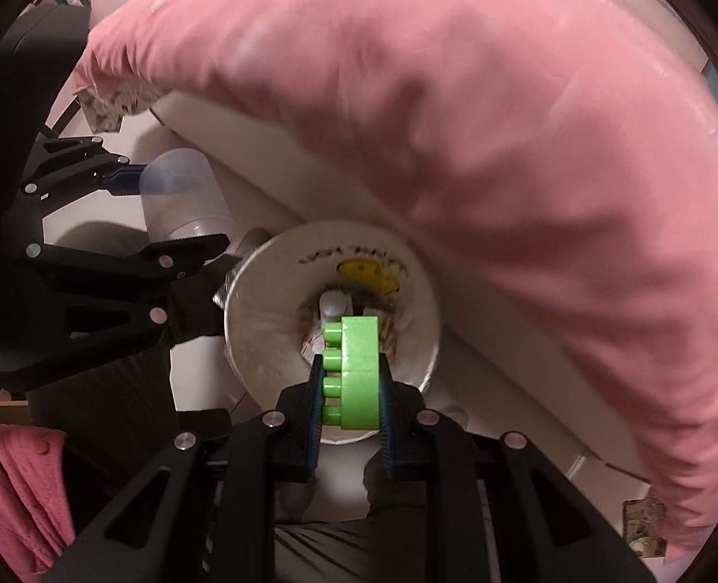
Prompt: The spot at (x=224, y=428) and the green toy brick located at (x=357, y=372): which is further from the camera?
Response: the spot at (x=224, y=428)

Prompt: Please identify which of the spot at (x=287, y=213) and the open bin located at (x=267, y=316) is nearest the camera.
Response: the open bin located at (x=267, y=316)

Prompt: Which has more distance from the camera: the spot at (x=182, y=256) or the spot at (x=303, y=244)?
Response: the spot at (x=303, y=244)

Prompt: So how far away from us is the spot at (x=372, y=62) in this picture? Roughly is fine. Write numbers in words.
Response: eight centimetres

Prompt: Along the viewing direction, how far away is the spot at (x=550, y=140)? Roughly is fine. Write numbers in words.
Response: six centimetres

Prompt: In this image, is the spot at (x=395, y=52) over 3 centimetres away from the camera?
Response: yes

